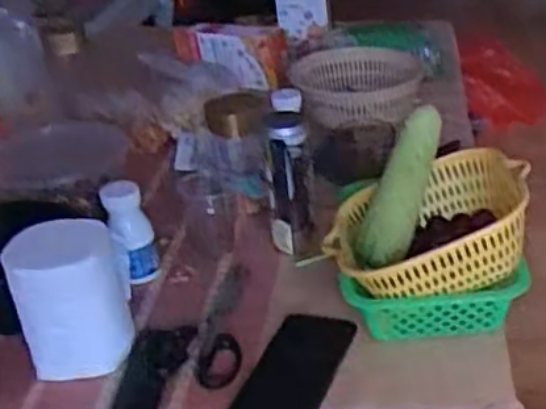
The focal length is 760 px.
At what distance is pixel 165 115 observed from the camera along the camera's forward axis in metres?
1.205

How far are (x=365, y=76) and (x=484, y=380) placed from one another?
709mm

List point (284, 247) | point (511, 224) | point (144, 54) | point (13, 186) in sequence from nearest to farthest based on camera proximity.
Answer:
point (511, 224) < point (284, 247) < point (13, 186) < point (144, 54)

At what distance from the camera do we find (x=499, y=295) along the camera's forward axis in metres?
0.680

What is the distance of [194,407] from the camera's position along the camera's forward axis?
0.687 m

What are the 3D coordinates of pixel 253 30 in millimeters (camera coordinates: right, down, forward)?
(-27, -289, 1310)

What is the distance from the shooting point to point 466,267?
678 millimetres

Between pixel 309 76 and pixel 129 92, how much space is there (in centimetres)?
28.5

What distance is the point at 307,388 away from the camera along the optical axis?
2.238 ft

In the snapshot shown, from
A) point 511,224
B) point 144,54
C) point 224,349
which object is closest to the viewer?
point 511,224

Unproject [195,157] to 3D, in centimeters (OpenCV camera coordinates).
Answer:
(-10.1, -6.4, 109.0)

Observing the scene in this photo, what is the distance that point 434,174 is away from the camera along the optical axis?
0.816 m

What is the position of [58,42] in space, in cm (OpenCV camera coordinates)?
(-30.9, -24.0, 122.8)

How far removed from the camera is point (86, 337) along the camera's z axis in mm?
725

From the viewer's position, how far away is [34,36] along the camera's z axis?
1376 millimetres

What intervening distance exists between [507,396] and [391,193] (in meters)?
0.247

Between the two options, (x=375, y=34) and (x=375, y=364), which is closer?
(x=375, y=364)

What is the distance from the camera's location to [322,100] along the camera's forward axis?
1.137 m

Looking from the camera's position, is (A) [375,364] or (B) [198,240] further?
(B) [198,240]

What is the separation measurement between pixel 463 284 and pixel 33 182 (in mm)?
560

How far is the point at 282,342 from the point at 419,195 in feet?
0.701

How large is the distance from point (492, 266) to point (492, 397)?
12.0 centimetres

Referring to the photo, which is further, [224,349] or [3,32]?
[3,32]
